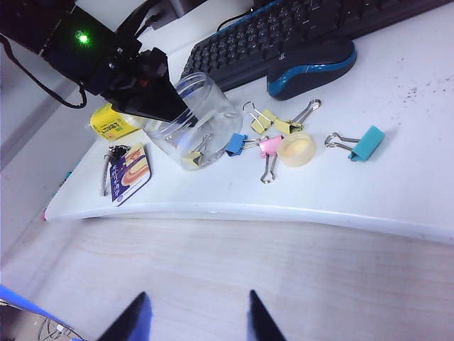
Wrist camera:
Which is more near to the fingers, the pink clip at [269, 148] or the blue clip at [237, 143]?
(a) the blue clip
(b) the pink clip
b

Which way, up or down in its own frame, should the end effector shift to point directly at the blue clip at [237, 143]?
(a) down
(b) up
a

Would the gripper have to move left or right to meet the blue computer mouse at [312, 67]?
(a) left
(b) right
b

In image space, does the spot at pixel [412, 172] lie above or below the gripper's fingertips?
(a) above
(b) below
a

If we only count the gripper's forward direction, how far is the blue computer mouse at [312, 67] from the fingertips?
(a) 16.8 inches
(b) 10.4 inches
b

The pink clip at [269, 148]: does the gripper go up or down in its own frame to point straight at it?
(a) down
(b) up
a

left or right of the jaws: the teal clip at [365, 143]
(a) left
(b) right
b

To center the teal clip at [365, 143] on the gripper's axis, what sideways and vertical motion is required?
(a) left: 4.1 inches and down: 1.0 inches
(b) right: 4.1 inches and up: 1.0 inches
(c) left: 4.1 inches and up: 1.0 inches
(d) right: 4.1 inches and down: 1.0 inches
d

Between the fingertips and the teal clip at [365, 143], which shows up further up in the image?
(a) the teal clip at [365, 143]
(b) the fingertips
a

